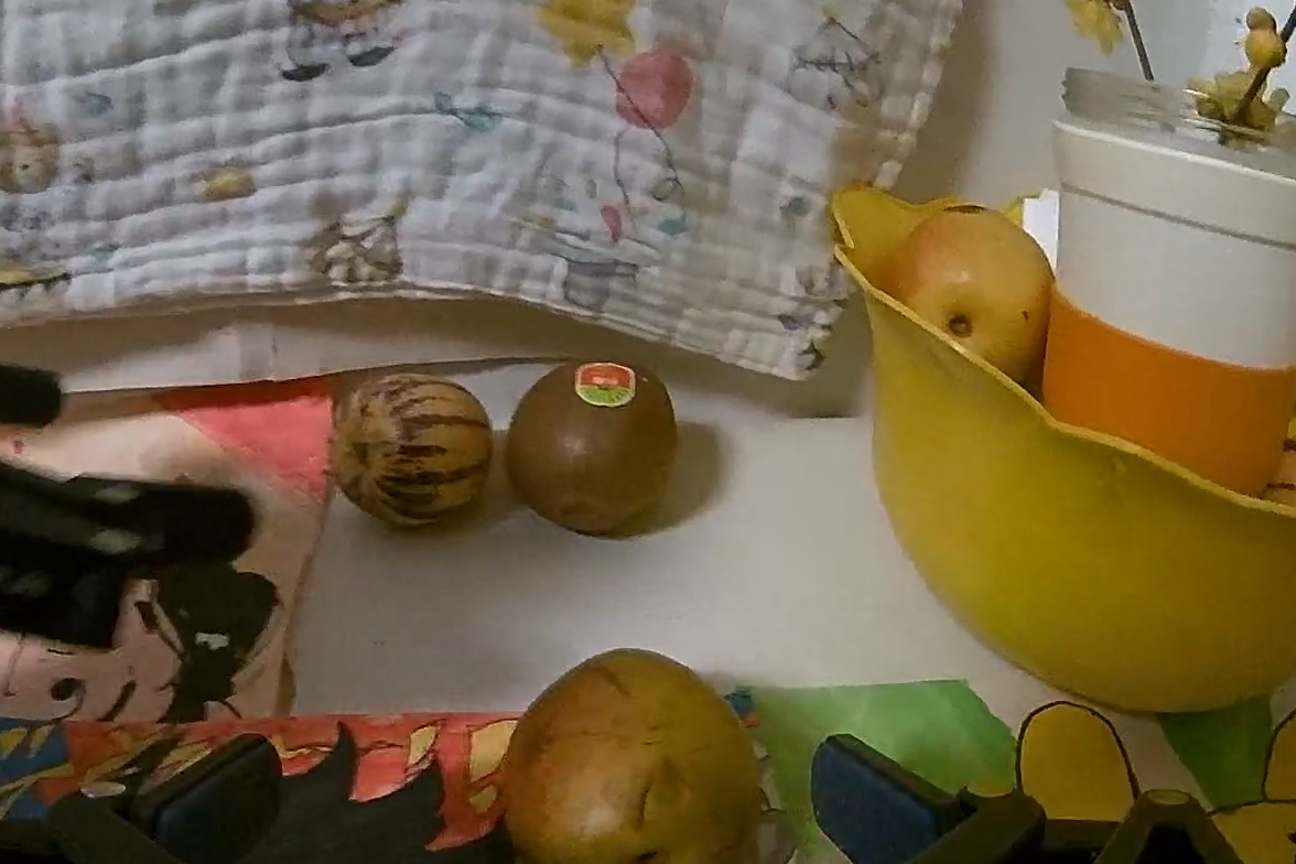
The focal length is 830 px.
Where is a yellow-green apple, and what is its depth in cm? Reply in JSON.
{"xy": [632, 788], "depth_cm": 13.6}
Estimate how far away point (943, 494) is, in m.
0.198
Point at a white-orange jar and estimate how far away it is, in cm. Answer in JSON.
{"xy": [1183, 314], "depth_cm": 14.4}
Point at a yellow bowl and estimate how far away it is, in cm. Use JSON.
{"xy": [1089, 579], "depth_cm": 16.3}
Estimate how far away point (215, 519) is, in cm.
17.4
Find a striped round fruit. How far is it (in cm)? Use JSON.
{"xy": [411, 452], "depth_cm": 24.5}
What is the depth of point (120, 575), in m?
0.122
